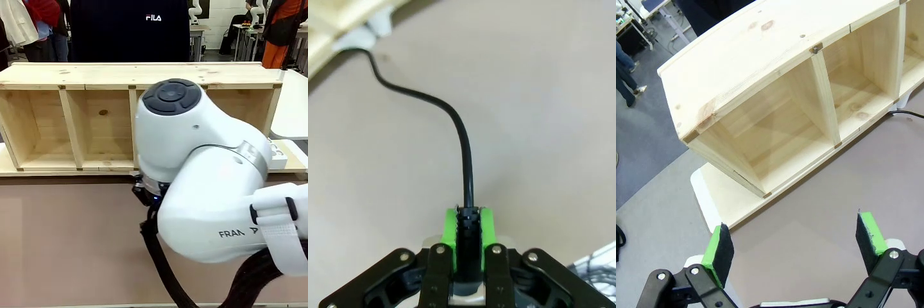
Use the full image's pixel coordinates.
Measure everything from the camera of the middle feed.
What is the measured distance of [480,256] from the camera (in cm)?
12.5

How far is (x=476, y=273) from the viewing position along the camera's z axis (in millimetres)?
123

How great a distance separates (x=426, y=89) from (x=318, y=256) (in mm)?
355

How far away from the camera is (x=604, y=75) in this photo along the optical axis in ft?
0.78

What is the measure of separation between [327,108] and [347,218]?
177 millimetres

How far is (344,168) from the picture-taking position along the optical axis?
1.048ft

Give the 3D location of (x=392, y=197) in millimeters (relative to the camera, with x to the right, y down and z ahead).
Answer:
(-94, 59, 301)

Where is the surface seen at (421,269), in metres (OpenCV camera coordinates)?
(-0.018, 0.052, 0.094)

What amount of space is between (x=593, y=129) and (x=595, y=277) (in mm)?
327

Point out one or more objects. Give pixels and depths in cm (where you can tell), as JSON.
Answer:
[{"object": "cable", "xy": [466, 145]}, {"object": "desk", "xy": [561, 116], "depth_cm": 25.1}]

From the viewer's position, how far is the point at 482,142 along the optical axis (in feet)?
0.89

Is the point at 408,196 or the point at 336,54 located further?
the point at 336,54

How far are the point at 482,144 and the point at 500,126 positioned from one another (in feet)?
0.10

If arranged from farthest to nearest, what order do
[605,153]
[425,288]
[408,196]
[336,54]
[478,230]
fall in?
[336,54] → [408,196] → [605,153] → [478,230] → [425,288]

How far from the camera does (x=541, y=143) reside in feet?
0.84

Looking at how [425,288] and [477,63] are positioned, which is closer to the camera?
[425,288]

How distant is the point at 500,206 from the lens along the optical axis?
10.59 inches

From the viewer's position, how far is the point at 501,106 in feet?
0.88
